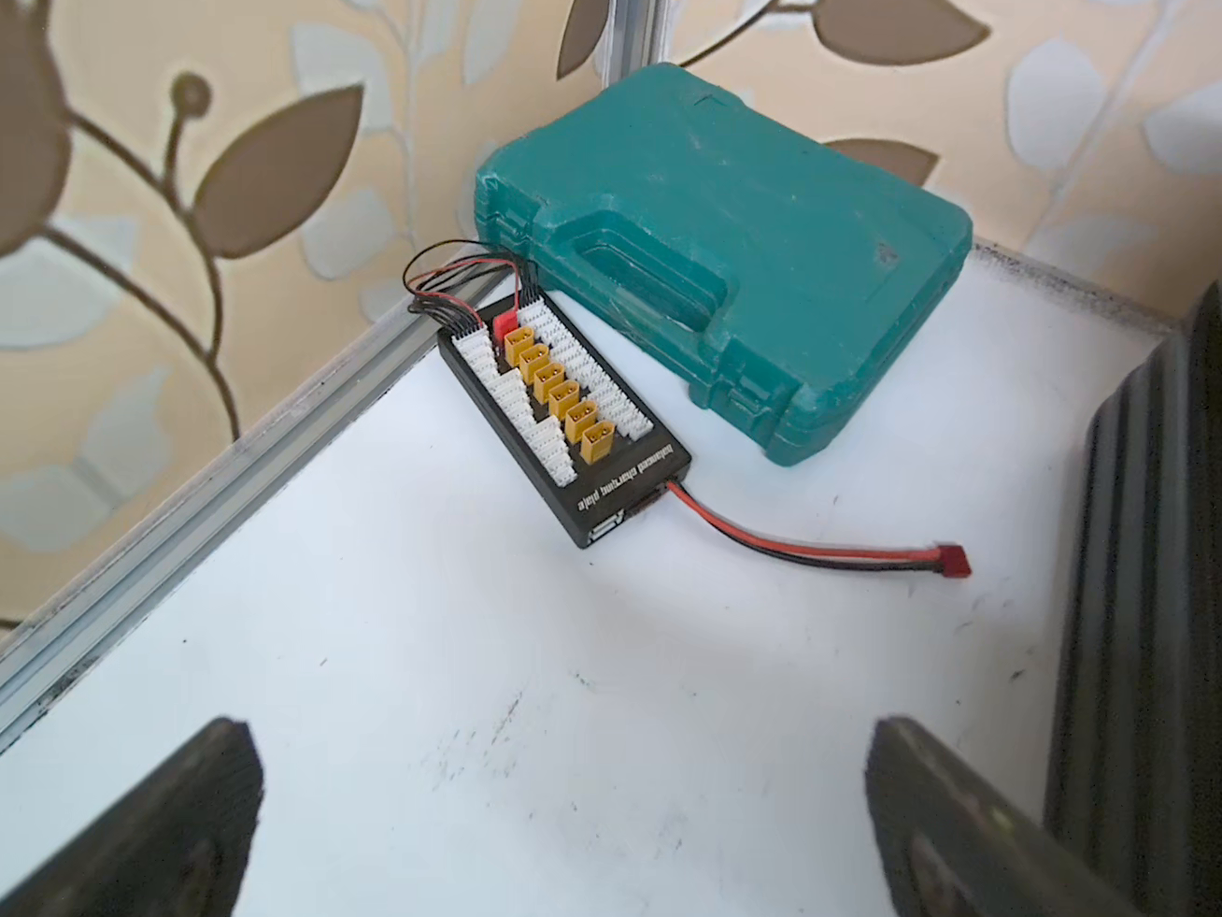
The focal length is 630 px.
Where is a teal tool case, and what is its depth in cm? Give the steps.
Pixel: (744, 247)
Opposite edges: (570, 113), (895, 356)
Span in the image = √((895 − 570)² + (356 − 113)²) = 406 px
Real span ≈ 23.3 cm
Depth = focal length × real span ÷ span in the image = 630 × 23.3 ÷ 406 = 36.2 cm
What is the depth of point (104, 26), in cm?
22.1
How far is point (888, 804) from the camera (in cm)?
8.9
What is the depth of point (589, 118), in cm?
39.6
